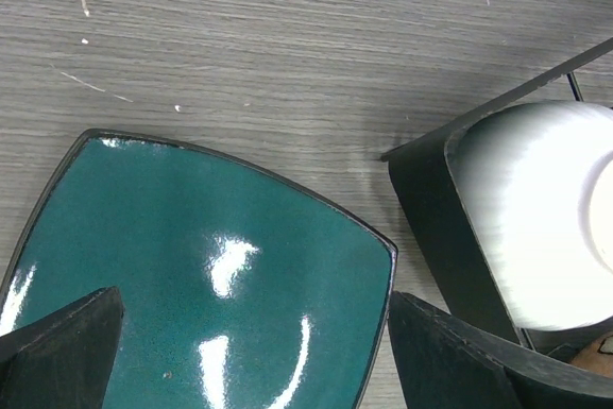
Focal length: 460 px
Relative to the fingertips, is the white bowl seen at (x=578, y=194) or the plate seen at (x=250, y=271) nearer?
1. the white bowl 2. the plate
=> 2.
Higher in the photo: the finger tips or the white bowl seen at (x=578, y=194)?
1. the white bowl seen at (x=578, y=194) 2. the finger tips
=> 1.
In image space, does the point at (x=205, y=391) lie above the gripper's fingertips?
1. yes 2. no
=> 2.
